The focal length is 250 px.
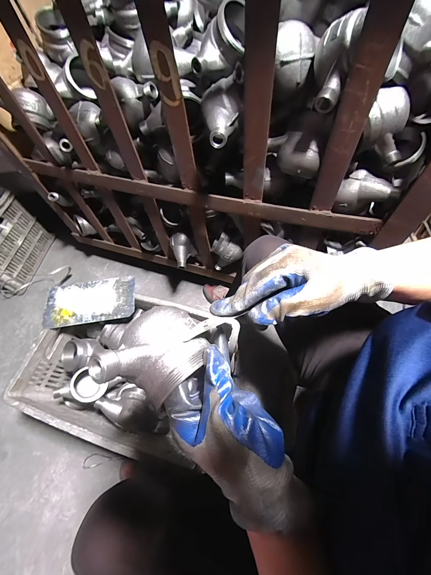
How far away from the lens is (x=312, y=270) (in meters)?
0.228

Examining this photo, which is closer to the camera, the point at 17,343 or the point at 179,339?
the point at 179,339

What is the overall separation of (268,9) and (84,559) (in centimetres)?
65.3

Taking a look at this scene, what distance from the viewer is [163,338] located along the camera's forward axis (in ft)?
0.739

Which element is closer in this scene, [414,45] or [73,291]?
[414,45]

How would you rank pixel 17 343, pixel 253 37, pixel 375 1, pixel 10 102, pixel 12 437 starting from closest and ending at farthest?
pixel 375 1
pixel 253 37
pixel 10 102
pixel 12 437
pixel 17 343

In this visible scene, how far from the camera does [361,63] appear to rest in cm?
28.7

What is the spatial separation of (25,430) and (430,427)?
982 mm

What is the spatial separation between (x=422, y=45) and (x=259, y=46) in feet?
0.671

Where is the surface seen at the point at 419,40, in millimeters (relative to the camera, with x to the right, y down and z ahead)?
(254, -307, 310)

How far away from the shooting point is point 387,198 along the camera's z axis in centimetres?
41.8

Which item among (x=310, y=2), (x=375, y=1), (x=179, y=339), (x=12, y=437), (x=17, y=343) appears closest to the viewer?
(x=179, y=339)

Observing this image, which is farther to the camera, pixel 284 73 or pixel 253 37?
pixel 284 73

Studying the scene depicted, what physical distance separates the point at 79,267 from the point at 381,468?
1.136 metres

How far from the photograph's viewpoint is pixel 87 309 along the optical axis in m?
0.639

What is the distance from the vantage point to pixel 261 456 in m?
0.183

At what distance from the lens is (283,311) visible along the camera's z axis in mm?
239

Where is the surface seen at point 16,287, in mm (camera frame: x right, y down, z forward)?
(-785, -1, 985)

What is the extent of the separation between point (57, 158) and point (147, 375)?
0.643m

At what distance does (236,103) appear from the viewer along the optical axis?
14.74 inches

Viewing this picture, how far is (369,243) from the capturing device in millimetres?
493

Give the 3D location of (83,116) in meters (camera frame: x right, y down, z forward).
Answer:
(-0.275, -0.355, 0.518)

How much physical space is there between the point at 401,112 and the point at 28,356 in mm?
857
